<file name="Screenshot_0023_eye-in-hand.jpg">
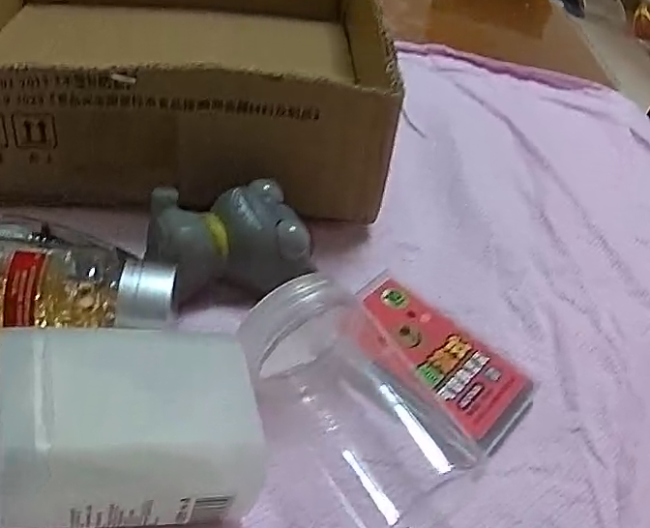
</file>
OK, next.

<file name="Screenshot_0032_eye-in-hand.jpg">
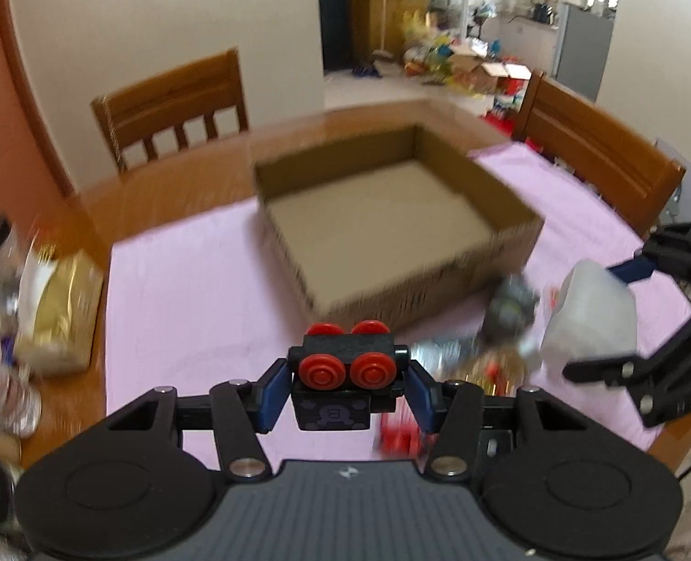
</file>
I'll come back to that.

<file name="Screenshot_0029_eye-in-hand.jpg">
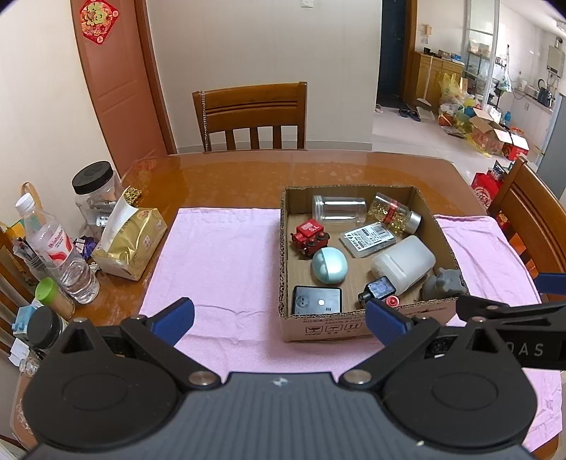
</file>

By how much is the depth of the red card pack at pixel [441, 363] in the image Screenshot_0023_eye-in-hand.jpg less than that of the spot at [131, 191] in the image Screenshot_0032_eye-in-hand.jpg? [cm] 20.3
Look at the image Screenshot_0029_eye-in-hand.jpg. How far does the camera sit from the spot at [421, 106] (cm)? 294.5
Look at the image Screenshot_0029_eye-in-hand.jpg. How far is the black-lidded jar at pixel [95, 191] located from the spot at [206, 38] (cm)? 182.0
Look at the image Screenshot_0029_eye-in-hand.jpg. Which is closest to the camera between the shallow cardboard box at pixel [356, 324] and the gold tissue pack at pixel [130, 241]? shallow cardboard box
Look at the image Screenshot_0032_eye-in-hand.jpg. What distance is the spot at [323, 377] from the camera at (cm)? 12.5
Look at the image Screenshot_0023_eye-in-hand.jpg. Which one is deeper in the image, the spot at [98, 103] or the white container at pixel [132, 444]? spot at [98, 103]
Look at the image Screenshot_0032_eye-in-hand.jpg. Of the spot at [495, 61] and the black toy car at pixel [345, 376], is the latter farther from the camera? nope
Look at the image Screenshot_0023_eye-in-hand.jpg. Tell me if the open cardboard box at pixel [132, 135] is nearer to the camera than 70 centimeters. yep
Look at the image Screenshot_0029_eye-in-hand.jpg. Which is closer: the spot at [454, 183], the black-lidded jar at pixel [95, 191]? black-lidded jar at pixel [95, 191]
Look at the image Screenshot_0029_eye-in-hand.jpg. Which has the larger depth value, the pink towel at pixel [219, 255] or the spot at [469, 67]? spot at [469, 67]
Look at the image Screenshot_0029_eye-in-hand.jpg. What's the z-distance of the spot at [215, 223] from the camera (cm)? 48.7
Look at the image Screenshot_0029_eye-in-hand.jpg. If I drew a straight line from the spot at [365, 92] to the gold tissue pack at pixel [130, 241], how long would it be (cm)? 204.6
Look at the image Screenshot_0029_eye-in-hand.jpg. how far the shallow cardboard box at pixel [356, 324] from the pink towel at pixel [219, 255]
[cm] 25.1
